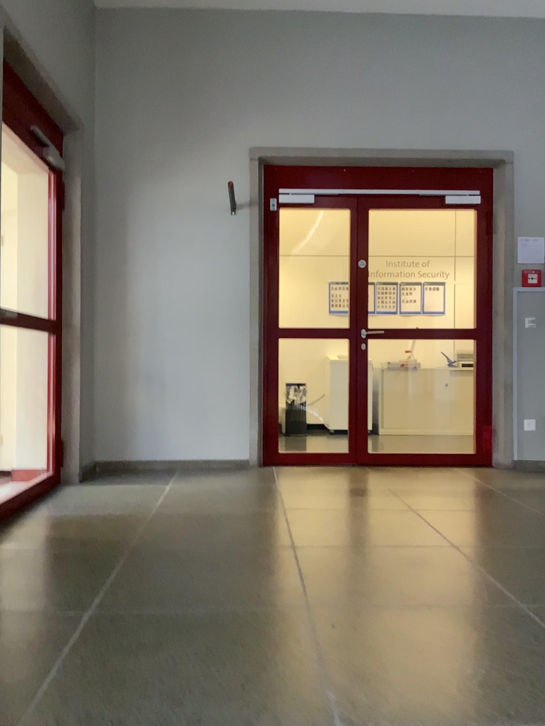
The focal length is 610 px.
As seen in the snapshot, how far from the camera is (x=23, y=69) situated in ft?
9.93

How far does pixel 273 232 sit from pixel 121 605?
11.1ft

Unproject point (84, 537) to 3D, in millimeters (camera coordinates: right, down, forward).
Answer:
(-867, 801, 2810)

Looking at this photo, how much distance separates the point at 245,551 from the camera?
8.56ft

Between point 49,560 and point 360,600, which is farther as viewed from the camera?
point 49,560

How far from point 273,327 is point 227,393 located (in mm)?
635

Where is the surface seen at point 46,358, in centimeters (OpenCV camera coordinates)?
(-153, -3, 411)

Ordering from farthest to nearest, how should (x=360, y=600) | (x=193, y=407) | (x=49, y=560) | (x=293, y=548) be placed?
1. (x=193, y=407)
2. (x=293, y=548)
3. (x=49, y=560)
4. (x=360, y=600)

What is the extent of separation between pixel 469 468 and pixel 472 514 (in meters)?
1.46

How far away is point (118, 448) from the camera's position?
4.71 meters

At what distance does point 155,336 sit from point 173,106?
183 cm

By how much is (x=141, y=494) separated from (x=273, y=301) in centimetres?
185

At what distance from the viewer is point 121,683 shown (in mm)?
1547

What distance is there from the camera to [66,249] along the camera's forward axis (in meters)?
4.13

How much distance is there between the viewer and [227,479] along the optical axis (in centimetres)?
428

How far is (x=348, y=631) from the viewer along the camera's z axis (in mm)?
1835

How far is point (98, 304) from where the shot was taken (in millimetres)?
4711

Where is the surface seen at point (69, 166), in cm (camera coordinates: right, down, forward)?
(-137, -133, 411)

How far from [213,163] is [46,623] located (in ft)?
12.2

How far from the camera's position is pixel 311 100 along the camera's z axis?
16.1 feet

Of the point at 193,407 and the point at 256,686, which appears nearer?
the point at 256,686

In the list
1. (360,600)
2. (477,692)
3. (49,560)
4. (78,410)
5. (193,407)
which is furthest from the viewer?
(193,407)

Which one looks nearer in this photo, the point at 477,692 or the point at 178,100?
the point at 477,692
